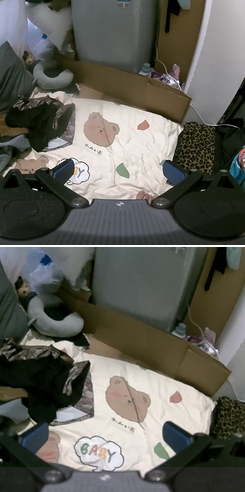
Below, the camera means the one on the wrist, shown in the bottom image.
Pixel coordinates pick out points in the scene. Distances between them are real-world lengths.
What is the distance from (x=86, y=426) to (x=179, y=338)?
55.2 cm

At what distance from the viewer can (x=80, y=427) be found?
0.605m

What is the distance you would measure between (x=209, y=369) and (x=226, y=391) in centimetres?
17.2

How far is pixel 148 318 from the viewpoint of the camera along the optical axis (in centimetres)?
84.5

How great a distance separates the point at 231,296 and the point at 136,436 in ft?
2.867

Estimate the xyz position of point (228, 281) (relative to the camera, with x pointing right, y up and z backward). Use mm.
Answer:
(579, 475, -740)

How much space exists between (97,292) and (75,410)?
603 millimetres

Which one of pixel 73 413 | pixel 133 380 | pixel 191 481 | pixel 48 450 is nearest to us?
pixel 191 481

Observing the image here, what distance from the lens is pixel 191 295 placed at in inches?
35.12

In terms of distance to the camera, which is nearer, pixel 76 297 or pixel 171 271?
pixel 171 271

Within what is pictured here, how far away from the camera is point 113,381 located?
79.0 cm

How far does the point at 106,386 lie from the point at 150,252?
623mm

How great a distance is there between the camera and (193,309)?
3.062 feet

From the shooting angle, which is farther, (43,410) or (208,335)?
(208,335)

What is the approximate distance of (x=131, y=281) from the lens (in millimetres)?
756

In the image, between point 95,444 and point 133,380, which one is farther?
point 133,380

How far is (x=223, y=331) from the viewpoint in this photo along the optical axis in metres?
0.925

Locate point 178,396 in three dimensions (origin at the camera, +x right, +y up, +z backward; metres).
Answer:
(0.264, -0.123, -0.804)

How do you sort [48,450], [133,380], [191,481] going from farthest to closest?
[133,380] > [48,450] > [191,481]

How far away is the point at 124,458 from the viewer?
0.555 m

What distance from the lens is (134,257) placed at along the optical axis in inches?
26.57

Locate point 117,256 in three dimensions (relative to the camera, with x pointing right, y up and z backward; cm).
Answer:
(-1.1, 52.4, -69.7)

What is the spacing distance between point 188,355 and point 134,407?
34.0cm
